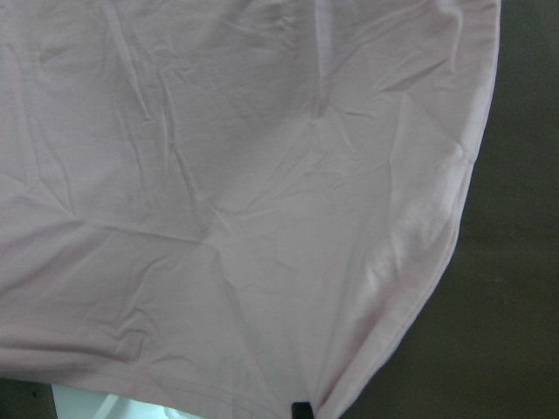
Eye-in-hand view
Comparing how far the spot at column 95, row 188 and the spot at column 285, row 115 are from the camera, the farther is the spot at column 95, row 188.
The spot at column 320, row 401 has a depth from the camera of 15.6 cm.
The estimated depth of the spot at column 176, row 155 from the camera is 32.1 cm.
